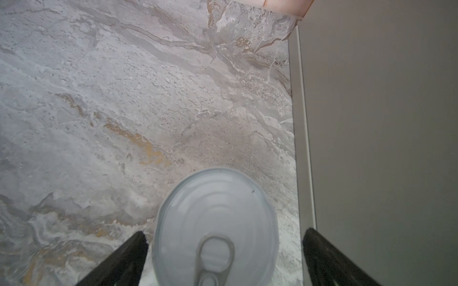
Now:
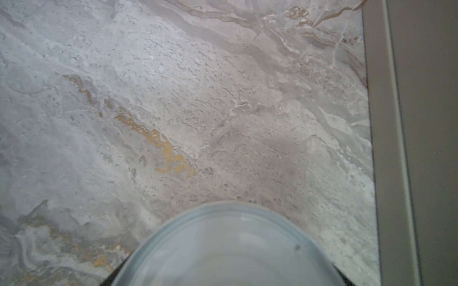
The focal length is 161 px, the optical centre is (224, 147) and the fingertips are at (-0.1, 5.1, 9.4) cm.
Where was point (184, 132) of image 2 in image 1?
[161, 134]
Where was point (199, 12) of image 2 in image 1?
[167, 41]
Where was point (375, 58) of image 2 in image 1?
[295, 75]
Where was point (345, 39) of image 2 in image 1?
[276, 62]
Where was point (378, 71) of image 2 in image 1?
[296, 85]
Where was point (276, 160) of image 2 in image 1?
[229, 150]
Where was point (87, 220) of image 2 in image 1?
[88, 204]
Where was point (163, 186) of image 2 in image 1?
[146, 174]
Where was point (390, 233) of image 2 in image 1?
[303, 191]
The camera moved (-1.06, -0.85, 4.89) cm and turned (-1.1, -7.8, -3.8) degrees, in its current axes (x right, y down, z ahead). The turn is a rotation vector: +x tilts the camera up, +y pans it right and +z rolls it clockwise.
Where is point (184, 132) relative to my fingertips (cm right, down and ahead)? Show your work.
Same point in image 1: (161, 134)
Lens distortion: small
Corrected for the turn = (161, 134) rotated by (1.1, 7.8, 3.8) degrees = (186, 128)
Shift in y = 128 - 132 = -4 px, too small to triangulate
Estimated depth ≈ 12.3 cm
Right of the camera ≈ -3.0 cm
Down from the camera ≈ -1.0 cm
Offset = (right, down, depth) - fingertips = (-3.0, -1.0, 12.3) - (-0.1, 5.1, 9.4) = (-2.9, -6.1, 2.9) cm
Is that point where the fingertips would close? no
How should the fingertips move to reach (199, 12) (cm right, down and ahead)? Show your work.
Same point in image 1: (167, 41)
Lens distortion: small
Corrected for the turn = (167, 41) rotated by (1.1, 7.8, 3.8) degrees = (197, 38)
Shift in y = 38 - 12 = 26 px
Pixels from centre = 38 - 147 = -109 px
Depth = (focal length × move down - pixels from centre × move ahead) / shift = (161 × (-0.85) - (-109) × 4.89) / 26 = (-136.85 - (-533.01)) / 26 = 396.16 / 26 = 15.2 cm
Right of the camera ≈ -2.4 cm
Down from the camera ≈ -11.9 cm
Offset = (right, down, depth) - fingertips = (-2.4, -11.9, 15.2) - (-0.1, 5.1, 9.4) = (-2.3, -17.0, 5.8) cm
Is that point where the fingertips would close? no
